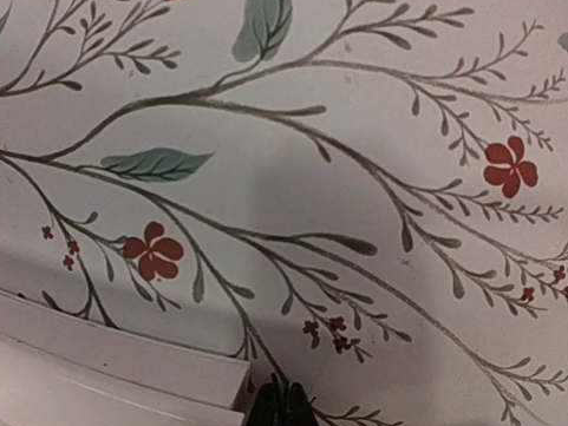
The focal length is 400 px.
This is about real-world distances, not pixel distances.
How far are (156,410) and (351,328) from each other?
0.157 ft

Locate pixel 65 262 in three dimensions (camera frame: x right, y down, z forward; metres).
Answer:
(-0.060, 0.014, 0.100)

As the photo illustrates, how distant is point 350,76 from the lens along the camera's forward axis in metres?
0.085

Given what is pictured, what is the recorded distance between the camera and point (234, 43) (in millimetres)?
86

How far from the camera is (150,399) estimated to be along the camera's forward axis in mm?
75

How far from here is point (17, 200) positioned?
0.099m

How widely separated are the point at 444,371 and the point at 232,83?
0.087 m

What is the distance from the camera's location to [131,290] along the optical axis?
3.87 inches

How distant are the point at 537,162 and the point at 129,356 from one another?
108 millimetres

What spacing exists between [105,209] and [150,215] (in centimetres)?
1.3

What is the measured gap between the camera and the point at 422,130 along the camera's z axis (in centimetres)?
8.4

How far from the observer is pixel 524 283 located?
0.086 metres

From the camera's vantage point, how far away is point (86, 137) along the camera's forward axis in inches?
3.70

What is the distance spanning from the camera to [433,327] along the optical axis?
0.296 ft

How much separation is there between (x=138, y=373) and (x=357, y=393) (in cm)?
5.4

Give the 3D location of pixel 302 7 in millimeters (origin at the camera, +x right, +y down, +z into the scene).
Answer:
(4, -47, 84)

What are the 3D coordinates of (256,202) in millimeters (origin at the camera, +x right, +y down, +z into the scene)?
(-6, -2, 91)

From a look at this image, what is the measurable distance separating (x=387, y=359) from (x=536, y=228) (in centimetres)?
4.8
